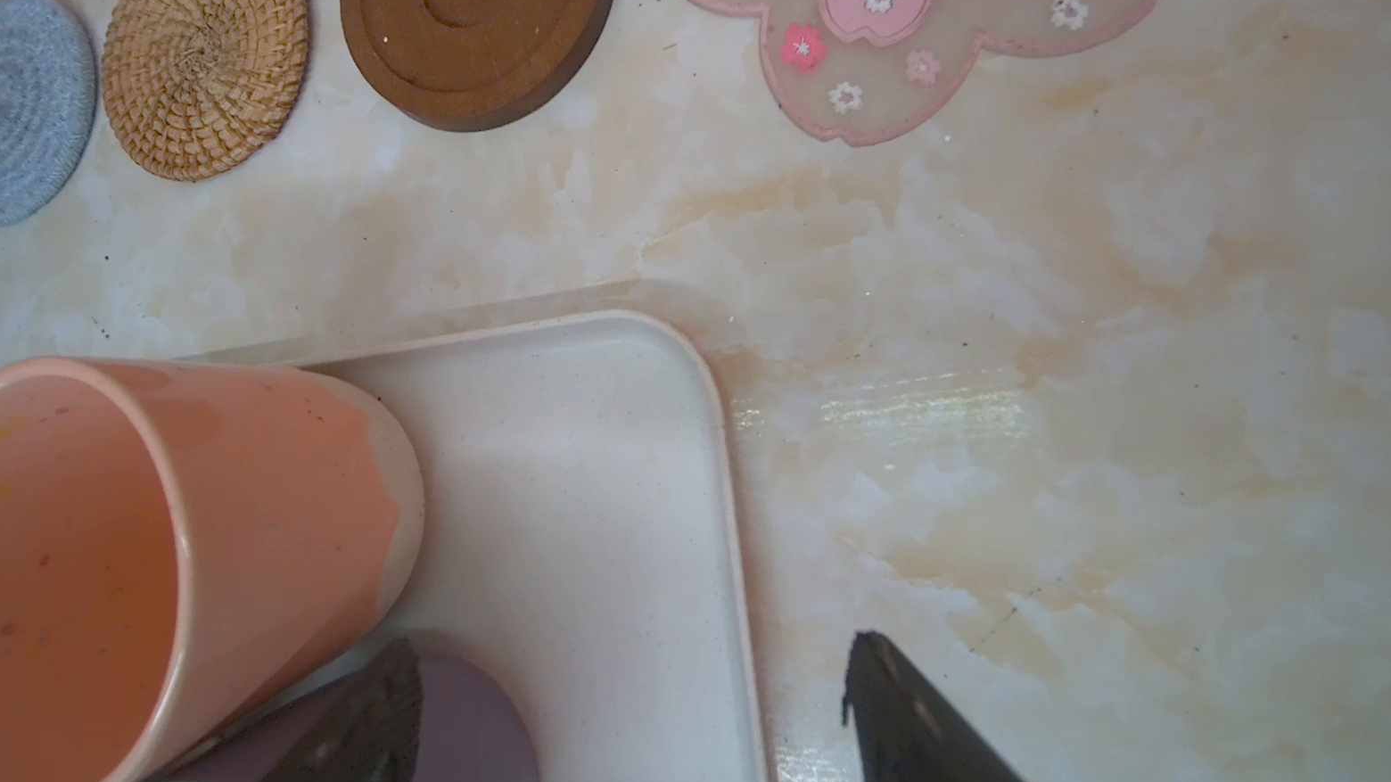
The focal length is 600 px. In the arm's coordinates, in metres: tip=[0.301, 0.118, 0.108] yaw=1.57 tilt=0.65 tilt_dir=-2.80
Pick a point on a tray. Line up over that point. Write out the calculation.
Tray: pixel (574, 580)
Spot straight below the gripper: (704, 560)
Offset right in the picture ≈ -0.042 m
Offset up in the picture ≈ -0.008 m
Picture right, in the arm's axes = (cos(yaw), sin(yaw)) = (cos(1.57), sin(1.57)) = (0.001, 1.000)
Picture up, in the arm's axes = (-sin(yaw), cos(yaw)) = (-1.000, 0.001)
Move = offset right × picture right + offset up × picture up = -0.042 × (0.001, 1.000) + (-0.008) × (-1.000, 0.001) = (0.008, -0.042) m
Goal = tip + move = (0.301, 0.118) + (0.008, -0.042) = (0.309, 0.076) m
Length of the move = √(0.008² + (-0.042)²) = 0.043 m
Already lined up (within 0.02 m)? 0.043 ≥ 0.02, so no
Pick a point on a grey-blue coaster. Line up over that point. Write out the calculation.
Grey-blue coaster: pixel (10, 97)
Spot straight below the gripper: (704, 560)
Offset right in the picture ≈ -0.320 m
Offset up in the picture ≈ 0.177 m
Picture right, in the arm's axes = (cos(yaw), sin(yaw)) = (cos(1.57), sin(1.57)) = (0.001, 1.000)
Picture up, in the arm's axes = (-sin(yaw), cos(yaw)) = (-1.000, 0.001)
Move = offset right × picture right + offset up × picture up = -0.320 × (0.001, 1.000) + 0.177 × (-1.000, 0.001) = (-0.177, -0.320) m
Goal = tip + move = (0.301, 0.118) + (-0.177, -0.320) = (0.124, -0.202) m
Length of the move = √((-0.177)² + (-0.320)²) = 0.366 m
Already lined up (within 0.02 m)? 0.366 ≥ 0.02, so no
